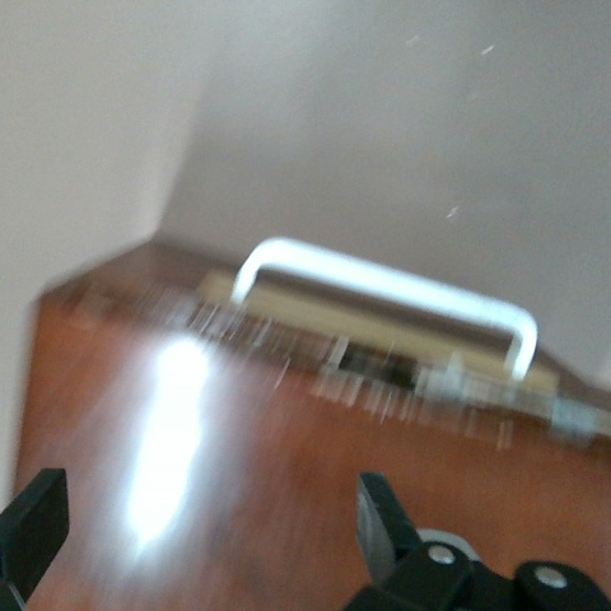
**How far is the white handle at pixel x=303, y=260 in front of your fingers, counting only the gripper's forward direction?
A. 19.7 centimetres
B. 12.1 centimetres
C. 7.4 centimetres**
B. 12.1 centimetres

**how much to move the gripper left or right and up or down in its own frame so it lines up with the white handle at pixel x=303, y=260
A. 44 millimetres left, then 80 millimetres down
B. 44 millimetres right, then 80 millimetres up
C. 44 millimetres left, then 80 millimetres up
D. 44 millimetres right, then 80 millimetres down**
B. 44 millimetres right, then 80 millimetres up

